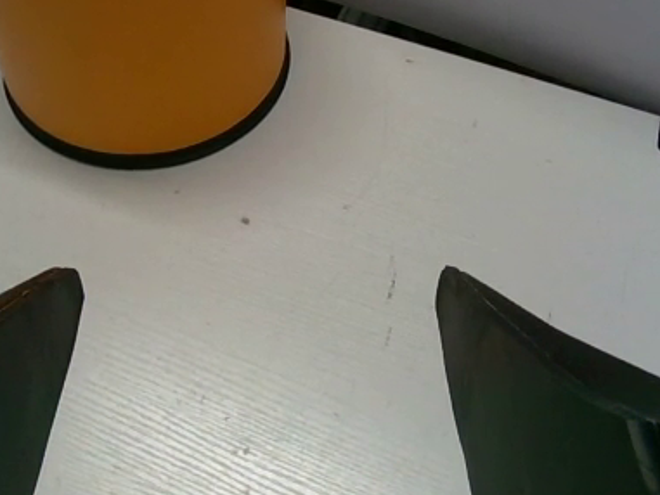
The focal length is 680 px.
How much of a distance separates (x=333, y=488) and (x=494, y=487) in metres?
0.298

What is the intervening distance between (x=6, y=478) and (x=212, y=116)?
1.292ft

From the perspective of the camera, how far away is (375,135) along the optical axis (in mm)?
524

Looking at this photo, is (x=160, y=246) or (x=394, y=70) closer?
(x=160, y=246)

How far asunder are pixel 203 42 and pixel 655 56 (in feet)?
1.148

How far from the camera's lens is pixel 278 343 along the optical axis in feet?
1.429

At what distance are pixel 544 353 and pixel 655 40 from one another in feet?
1.651

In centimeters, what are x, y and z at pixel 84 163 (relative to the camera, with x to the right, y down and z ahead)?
(-18.2, -6.2, 48.9)

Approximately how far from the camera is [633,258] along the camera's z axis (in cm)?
49.0

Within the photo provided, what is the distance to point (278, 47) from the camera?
50.3 cm

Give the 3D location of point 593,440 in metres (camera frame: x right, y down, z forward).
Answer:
(0.030, 0.022, 0.080)

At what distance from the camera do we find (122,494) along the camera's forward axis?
38.4 centimetres

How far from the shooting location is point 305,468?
0.401 m

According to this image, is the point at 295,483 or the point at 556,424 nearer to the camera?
the point at 556,424

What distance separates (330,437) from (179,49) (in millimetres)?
254

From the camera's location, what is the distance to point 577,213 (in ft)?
1.654

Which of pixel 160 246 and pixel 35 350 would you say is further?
pixel 160 246

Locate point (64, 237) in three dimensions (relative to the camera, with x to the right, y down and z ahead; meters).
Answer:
(-0.184, -0.007, 0.459)

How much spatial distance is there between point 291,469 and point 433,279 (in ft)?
0.516

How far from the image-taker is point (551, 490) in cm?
9.2

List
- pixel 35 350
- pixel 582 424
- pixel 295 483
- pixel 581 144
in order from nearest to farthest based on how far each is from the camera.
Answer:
1. pixel 582 424
2. pixel 35 350
3. pixel 295 483
4. pixel 581 144

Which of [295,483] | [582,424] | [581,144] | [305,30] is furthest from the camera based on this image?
[305,30]

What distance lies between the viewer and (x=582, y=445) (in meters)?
0.083
